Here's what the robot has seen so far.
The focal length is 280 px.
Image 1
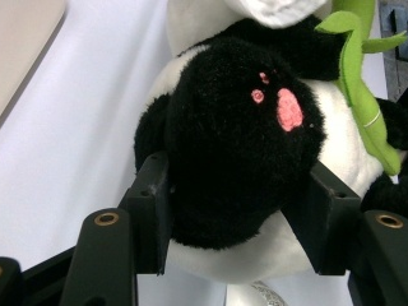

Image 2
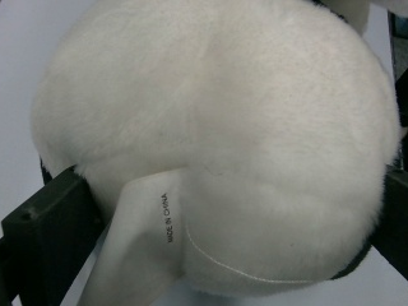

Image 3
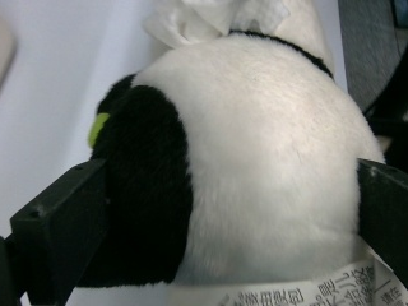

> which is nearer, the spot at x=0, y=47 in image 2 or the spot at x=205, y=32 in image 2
spot at x=205, y=32 in image 2
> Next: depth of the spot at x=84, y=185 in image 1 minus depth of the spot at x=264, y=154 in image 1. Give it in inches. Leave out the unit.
5.3
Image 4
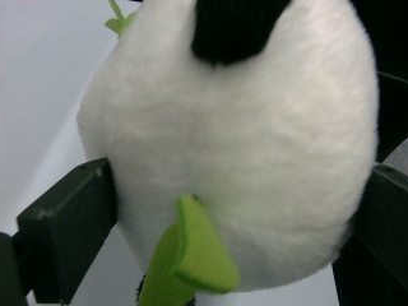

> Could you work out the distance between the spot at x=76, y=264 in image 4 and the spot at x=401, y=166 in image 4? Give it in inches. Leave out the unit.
56.0
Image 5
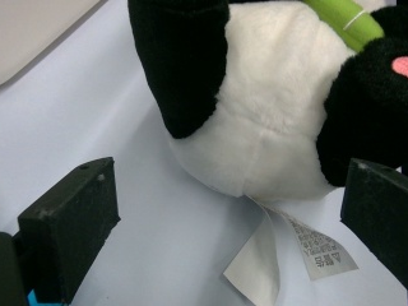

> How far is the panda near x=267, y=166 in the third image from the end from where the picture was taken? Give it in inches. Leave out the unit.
3.2
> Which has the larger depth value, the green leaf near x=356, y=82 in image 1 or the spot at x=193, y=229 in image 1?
green leaf near x=356, y=82 in image 1
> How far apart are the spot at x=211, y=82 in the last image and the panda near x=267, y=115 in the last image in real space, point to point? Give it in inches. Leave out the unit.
1.2
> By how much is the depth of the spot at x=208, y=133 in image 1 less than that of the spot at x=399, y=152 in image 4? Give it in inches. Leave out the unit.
45.4
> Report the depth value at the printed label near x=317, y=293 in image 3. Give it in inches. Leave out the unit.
3.2
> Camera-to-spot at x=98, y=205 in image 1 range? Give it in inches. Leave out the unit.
8.2
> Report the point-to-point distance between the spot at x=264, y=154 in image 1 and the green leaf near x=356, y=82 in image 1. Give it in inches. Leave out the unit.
3.2
